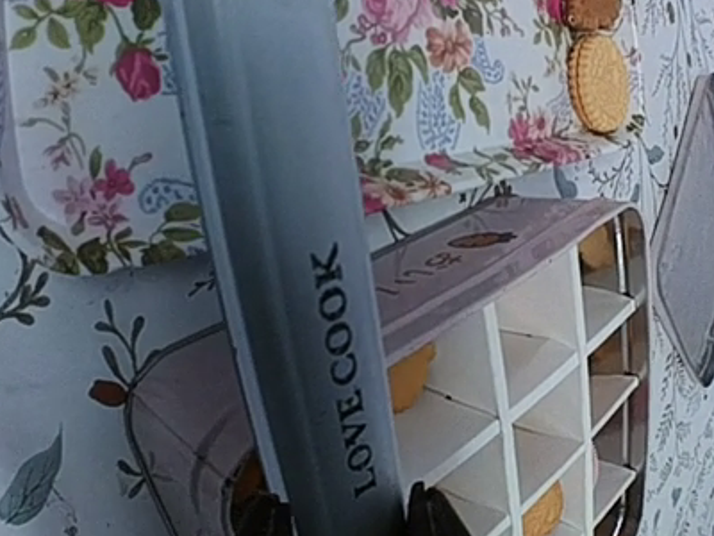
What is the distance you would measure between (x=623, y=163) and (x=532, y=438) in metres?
0.17

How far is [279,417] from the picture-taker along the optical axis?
0.267 ft

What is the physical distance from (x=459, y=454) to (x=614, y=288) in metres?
0.10

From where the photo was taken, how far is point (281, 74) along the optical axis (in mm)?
69

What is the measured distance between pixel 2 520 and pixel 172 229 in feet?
0.30

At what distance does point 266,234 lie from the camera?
7.3 cm

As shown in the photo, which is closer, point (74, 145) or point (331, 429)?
point (331, 429)

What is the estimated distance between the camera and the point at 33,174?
0.13 metres

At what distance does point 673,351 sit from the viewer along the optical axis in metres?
0.39

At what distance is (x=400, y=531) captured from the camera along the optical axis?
9.5cm

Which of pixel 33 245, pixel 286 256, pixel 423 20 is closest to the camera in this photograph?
pixel 286 256

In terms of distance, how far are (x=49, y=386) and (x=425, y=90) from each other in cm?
15.1

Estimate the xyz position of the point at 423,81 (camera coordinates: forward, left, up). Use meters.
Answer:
(0.202, -0.023, 0.064)

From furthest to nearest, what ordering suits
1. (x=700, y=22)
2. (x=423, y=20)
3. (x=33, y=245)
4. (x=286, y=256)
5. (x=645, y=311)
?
(x=700, y=22)
(x=645, y=311)
(x=423, y=20)
(x=33, y=245)
(x=286, y=256)

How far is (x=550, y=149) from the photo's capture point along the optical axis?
24.1 centimetres

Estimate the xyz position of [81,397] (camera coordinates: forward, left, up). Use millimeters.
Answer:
(146, 71, -35)

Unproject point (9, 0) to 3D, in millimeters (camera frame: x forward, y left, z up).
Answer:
(117, 82, 61)

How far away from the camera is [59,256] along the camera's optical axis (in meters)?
0.12

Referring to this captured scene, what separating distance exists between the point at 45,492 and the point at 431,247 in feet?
0.44

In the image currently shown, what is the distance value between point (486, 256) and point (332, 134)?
11.2 cm

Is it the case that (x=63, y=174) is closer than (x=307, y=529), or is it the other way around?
(x=307, y=529)

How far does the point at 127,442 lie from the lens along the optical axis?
15.5 cm

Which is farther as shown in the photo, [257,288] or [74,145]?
[74,145]
